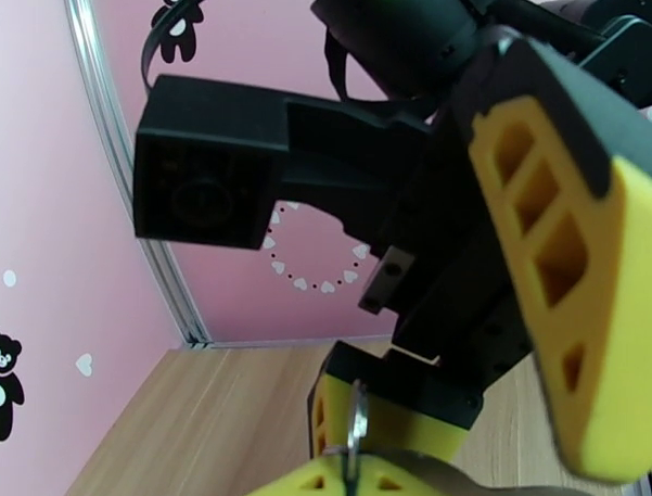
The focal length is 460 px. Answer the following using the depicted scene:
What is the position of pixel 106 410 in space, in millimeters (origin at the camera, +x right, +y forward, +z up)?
(-357, 635, -260)

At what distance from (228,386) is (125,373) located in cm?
19.6

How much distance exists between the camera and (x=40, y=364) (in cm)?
53.8

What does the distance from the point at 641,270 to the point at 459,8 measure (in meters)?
0.137

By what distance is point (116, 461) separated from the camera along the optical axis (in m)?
0.550

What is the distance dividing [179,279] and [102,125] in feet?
1.048

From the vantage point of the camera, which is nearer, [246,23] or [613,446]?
[613,446]

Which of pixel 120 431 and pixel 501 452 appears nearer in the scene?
pixel 501 452

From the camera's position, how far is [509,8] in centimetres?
14.4

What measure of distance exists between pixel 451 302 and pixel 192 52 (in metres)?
0.636

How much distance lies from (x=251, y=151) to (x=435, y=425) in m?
0.114

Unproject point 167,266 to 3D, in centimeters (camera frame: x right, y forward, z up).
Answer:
(-29.3, 80.7, -3.3)

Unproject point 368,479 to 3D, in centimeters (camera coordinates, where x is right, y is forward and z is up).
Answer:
(0.8, 7.8, -4.4)

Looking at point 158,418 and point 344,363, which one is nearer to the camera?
point 344,363

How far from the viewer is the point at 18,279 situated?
1.736ft

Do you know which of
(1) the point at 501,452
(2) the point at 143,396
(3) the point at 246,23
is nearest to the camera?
(1) the point at 501,452

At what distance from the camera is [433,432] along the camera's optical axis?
15.1cm

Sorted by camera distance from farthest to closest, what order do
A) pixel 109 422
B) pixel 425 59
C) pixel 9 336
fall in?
pixel 109 422, pixel 9 336, pixel 425 59

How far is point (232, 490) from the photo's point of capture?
470 mm

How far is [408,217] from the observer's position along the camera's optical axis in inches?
4.96

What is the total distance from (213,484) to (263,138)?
50.5 centimetres

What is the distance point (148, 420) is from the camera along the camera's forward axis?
0.623 m

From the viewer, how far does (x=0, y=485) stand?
1.335 ft
